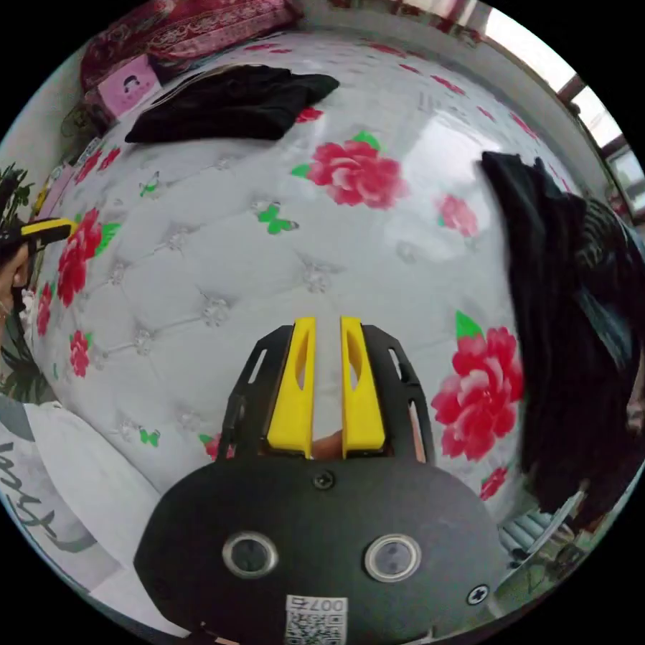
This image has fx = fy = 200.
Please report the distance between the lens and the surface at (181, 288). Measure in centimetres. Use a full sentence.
Along the camera's viewing axis, the surface at (181, 288) is 24.1 centimetres out.

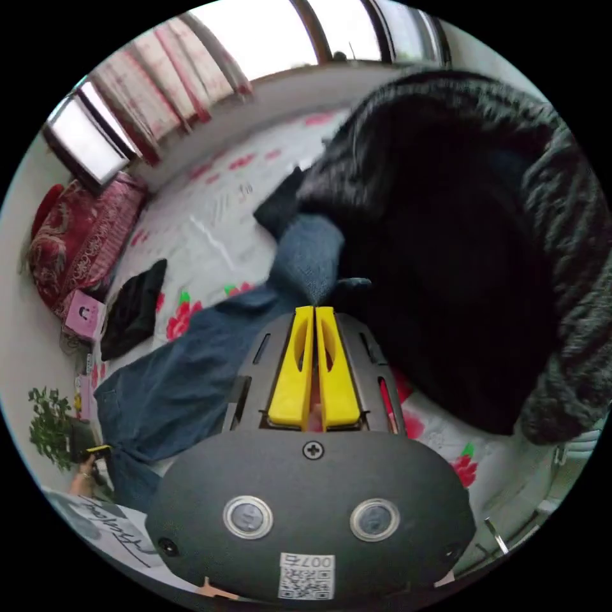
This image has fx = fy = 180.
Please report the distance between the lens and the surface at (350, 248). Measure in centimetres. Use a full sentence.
Along the camera's viewing axis, the surface at (350, 248) is 31.2 centimetres out.

